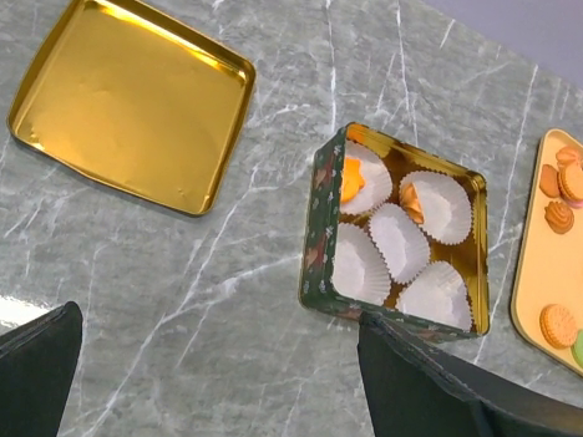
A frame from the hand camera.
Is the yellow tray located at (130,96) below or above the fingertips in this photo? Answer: Above
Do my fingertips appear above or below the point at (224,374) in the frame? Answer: Above
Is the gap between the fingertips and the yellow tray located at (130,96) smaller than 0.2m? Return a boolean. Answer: False
